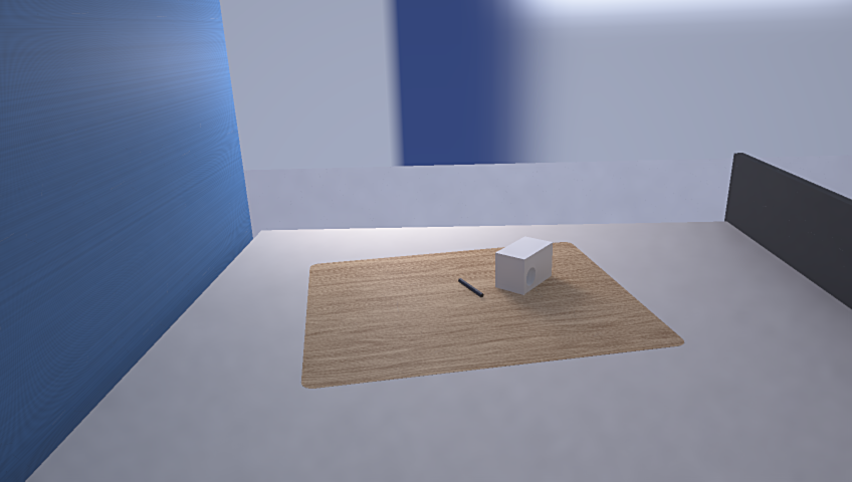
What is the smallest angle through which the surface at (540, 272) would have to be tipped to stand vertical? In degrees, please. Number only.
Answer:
1
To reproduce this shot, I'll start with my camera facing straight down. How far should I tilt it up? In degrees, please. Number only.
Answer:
70
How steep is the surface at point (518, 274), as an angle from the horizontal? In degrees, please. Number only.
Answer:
90
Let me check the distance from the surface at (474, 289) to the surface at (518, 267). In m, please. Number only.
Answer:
0.09
